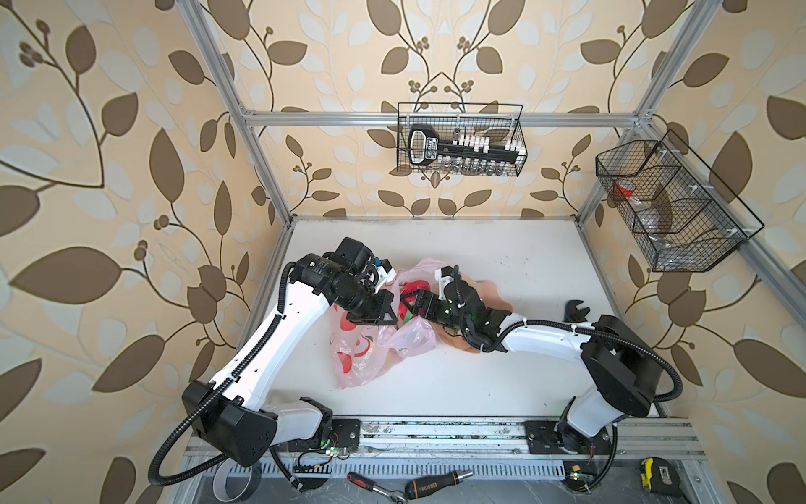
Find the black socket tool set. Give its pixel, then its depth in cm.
(463, 154), 85.9 cm
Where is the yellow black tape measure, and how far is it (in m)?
(658, 474), 0.681 m
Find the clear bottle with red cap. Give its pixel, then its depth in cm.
(626, 190), 82.0 cm
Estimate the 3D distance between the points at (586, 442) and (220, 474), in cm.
78.8
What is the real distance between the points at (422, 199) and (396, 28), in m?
0.559
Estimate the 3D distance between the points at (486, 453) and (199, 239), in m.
0.884
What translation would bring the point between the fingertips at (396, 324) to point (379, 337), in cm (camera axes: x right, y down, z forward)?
-3.6, 2.2, -2.6
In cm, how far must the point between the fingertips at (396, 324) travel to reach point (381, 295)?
10.6
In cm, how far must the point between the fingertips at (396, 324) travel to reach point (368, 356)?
12.2
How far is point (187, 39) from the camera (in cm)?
75.9
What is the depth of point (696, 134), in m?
0.759
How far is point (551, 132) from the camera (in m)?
0.980
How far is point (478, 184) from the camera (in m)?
1.142
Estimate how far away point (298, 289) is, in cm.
48.8
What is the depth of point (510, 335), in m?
0.594
